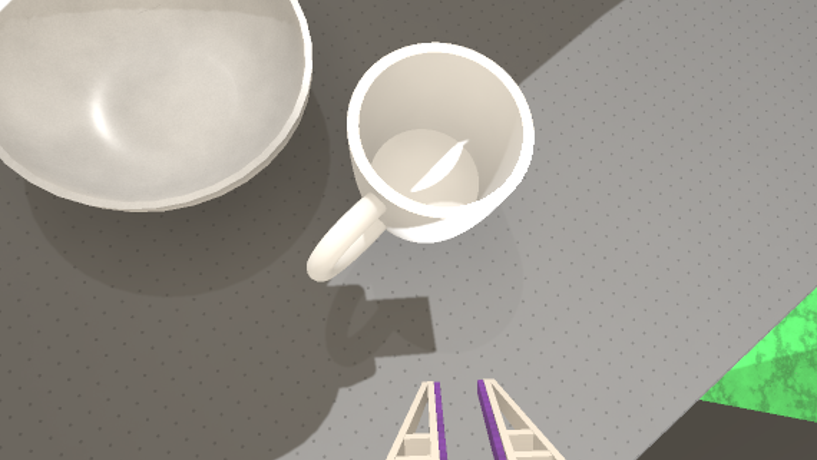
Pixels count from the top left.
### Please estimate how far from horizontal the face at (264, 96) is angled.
Approx. 27 deg

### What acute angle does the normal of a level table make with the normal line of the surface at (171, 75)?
Approx. 0 deg

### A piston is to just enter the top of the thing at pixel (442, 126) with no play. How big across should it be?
Approx. 0.063 meters

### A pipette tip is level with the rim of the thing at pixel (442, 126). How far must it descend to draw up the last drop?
Approx. 0.059 meters

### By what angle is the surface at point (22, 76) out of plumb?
Approx. 37 deg

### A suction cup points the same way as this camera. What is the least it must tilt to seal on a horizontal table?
Approx. 15 deg

